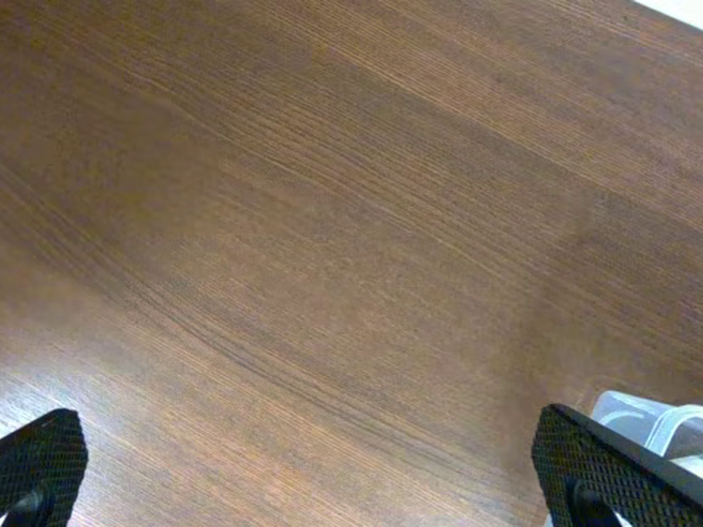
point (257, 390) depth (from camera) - 393 millimetres
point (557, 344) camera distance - 394 millimetres
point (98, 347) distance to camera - 396 millimetres
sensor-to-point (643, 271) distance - 397 millimetres
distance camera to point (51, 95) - 409 millimetres
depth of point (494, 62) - 407 millimetres
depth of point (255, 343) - 395 millimetres
